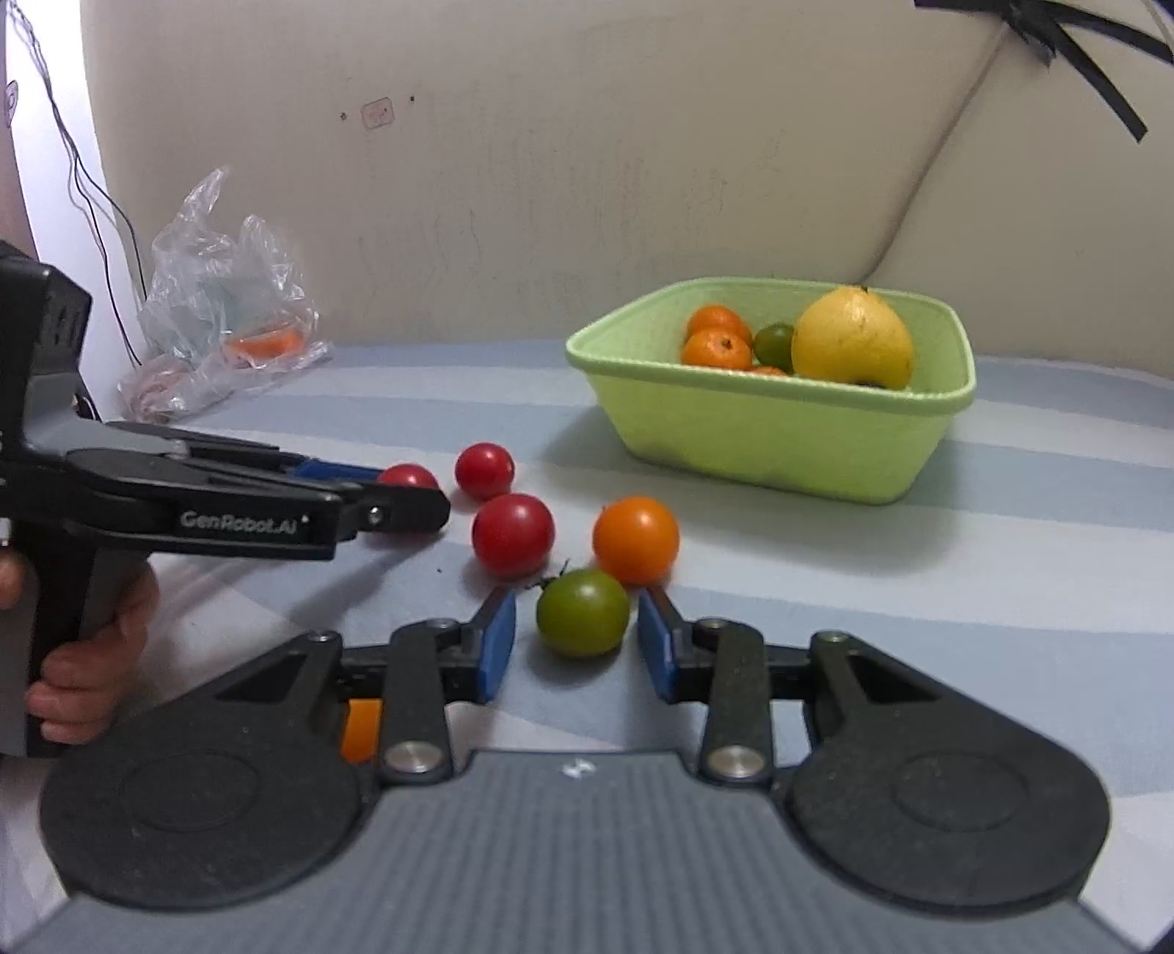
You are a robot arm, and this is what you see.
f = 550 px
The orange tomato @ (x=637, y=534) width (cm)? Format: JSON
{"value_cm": 2.9}
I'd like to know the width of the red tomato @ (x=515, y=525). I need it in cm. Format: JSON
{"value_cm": 3.0}
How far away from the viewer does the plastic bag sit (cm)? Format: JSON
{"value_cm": 49.1}
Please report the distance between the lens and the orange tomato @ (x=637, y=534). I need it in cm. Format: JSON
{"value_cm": 17.8}
